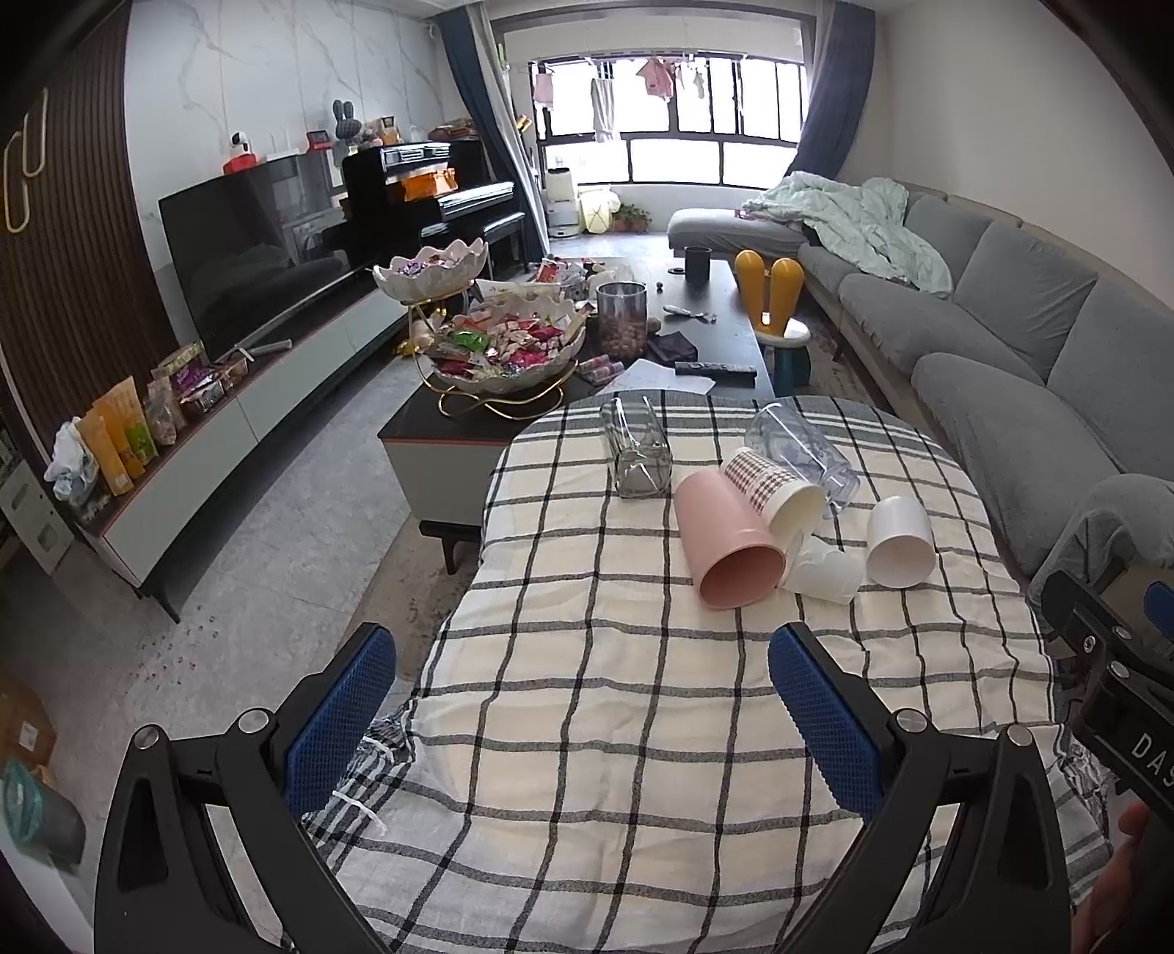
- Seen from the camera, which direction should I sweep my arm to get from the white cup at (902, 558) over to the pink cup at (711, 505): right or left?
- Left
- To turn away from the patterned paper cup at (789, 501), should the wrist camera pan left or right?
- Left
